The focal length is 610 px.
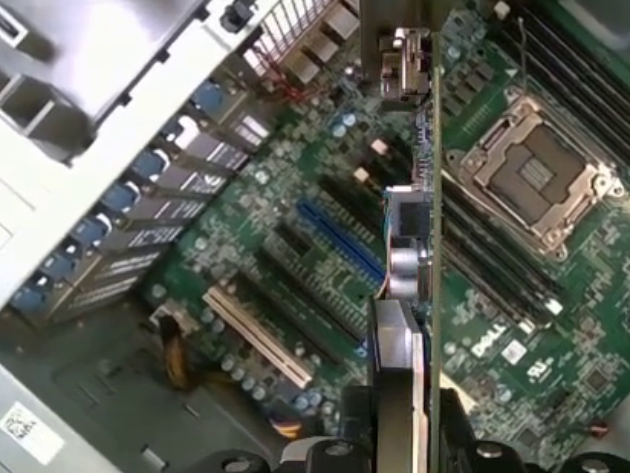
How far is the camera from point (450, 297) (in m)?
0.39

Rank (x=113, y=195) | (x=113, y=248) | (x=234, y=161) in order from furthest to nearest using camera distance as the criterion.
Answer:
(x=234, y=161) → (x=113, y=248) → (x=113, y=195)

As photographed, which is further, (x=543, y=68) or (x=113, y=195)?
(x=543, y=68)

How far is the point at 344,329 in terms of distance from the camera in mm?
384

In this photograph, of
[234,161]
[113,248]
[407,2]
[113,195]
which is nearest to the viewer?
[407,2]

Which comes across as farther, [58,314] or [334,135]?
[334,135]

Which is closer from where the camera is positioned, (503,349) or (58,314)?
(58,314)

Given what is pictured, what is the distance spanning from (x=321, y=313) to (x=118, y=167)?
0.18 m

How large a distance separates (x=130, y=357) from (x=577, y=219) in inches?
11.09

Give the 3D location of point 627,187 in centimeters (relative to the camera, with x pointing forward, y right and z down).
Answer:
(37.4, 20.1, -3.1)

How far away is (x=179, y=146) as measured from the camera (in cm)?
28.1

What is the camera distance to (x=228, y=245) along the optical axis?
0.39 m

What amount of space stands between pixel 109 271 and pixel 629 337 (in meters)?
0.32

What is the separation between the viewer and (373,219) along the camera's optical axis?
0.38m

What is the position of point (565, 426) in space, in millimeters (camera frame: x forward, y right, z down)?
(385, 163, 124)

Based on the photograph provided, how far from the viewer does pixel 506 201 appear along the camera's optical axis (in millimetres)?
378

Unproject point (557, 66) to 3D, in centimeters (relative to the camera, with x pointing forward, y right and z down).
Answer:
(37.2, 15.5, -10.8)

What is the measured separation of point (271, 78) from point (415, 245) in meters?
0.23

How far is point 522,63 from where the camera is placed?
1.220 ft

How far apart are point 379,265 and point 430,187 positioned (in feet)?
0.75

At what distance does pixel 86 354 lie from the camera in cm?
31.2

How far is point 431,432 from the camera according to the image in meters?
0.14

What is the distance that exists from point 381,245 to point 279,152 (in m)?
0.09
